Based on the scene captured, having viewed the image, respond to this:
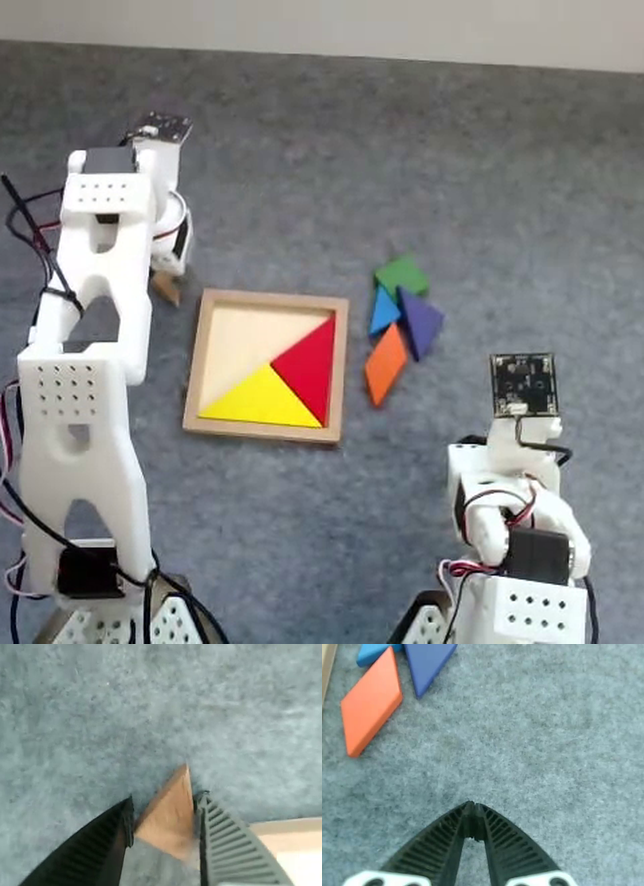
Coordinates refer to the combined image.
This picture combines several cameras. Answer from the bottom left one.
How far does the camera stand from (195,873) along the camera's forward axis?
0.126 metres

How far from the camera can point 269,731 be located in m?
0.102

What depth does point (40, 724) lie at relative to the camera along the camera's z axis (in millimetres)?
100

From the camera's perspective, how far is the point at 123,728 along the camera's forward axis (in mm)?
101

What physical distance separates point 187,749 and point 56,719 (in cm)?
4.6

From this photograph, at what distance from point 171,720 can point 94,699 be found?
26 millimetres

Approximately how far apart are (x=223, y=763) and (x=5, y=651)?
0.262 ft

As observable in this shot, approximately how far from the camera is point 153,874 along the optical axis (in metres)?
0.126

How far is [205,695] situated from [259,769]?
0.108 feet

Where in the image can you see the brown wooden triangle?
(169, 813)

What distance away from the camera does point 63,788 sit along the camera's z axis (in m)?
0.110

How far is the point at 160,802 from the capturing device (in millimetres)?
107

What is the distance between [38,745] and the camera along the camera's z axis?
103 mm

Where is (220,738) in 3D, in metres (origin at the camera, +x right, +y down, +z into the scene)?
(0.020, -0.009, 0.103)

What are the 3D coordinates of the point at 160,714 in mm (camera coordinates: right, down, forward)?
(0, -17, 100)
